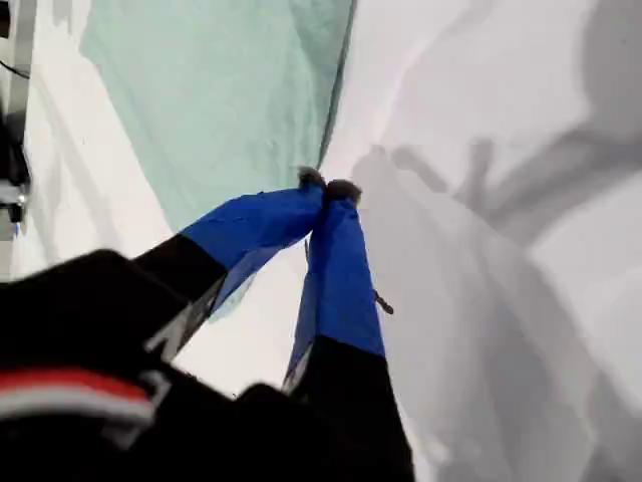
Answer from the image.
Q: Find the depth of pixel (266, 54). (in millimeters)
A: approximately 262 mm
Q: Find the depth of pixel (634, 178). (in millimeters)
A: approximately 145 mm
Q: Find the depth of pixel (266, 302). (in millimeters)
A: approximately 278 mm
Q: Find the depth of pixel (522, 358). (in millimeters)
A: approximately 172 mm
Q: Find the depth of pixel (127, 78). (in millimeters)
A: approximately 394 mm
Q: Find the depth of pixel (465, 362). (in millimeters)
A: approximately 189 mm
